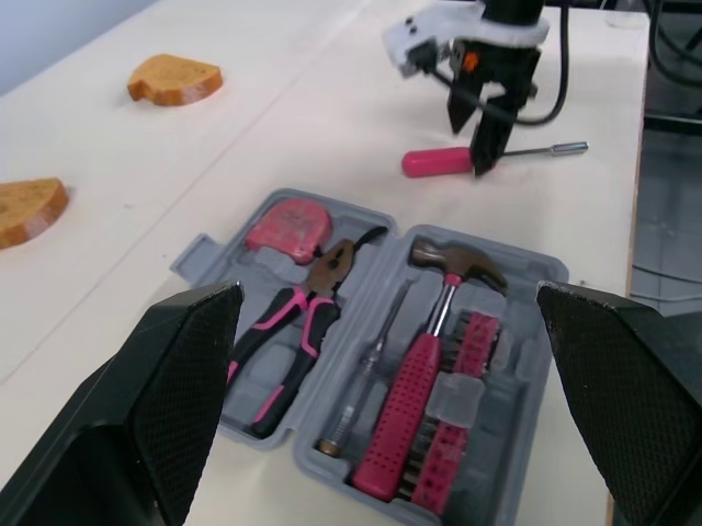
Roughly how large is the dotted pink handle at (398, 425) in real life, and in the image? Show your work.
Actual span ≈ 10.2 cm
Edge pixels: (369, 495), (437, 338)
Span in the image = sqrt((437 - 369)^2 + (495 - 338)^2) = 171 px
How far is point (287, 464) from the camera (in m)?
0.26
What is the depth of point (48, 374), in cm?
31.2
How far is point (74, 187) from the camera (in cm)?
45.7
